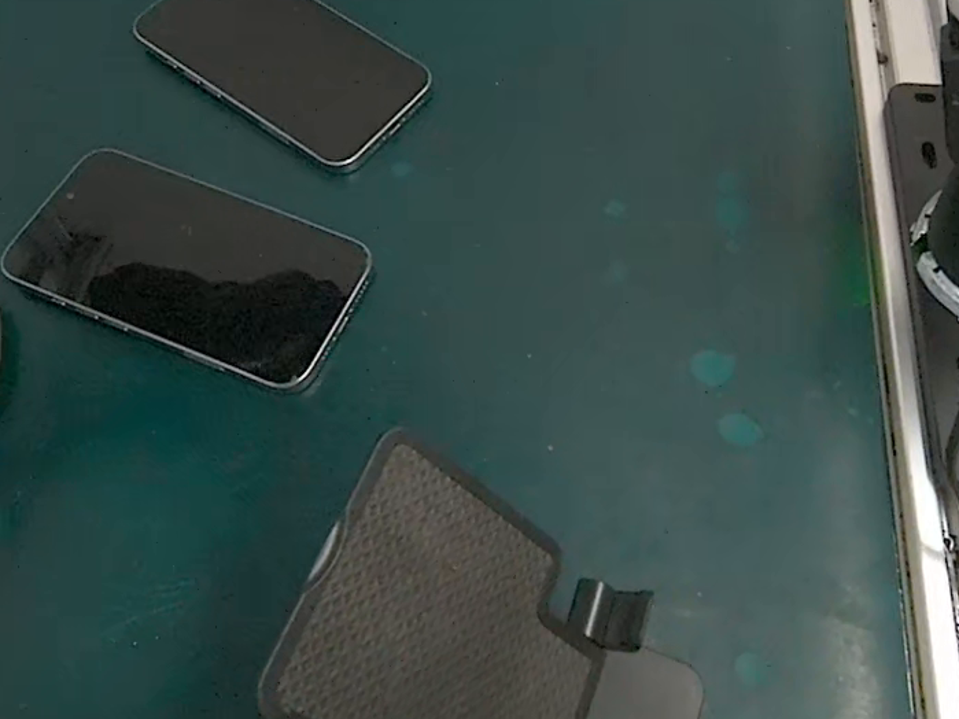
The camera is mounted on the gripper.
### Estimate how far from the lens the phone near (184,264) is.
0.394m

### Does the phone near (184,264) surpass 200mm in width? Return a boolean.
False

